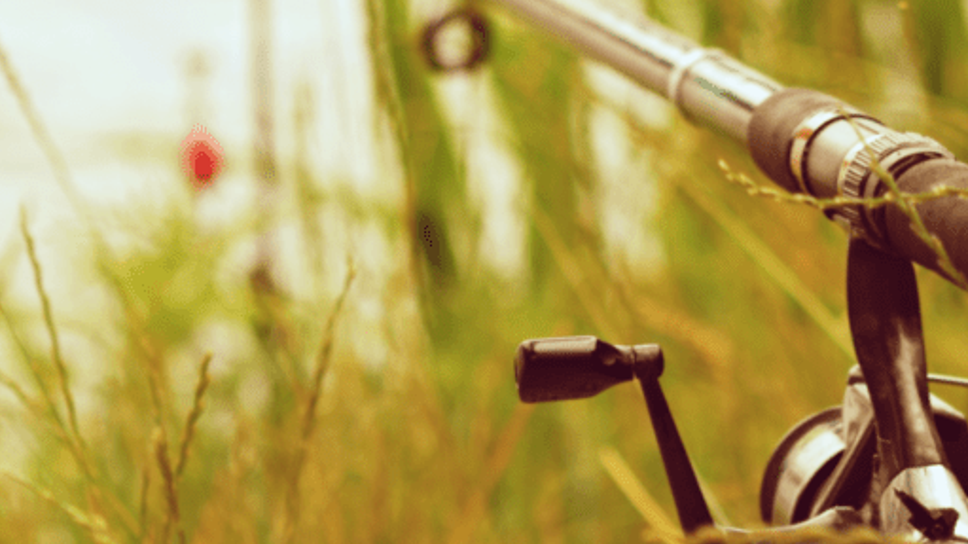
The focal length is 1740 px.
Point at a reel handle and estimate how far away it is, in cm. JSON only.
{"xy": [699, 525], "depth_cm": 38.8}
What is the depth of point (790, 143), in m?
0.404
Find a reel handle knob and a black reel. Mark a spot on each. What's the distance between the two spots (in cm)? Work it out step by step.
Reel handle knob: at (578, 366), depth ~ 39.6 cm
Black reel: at (826, 507), depth ~ 40.8 cm
Offset across the image ~ 6.8 cm
Depth offset = 40.8 - 39.6 = 1.2 cm
Distance = sqrt(offset across the image**2 + depth offset**2) = sqrt(6.8**2 + 1.2**2) = 6.9 cm
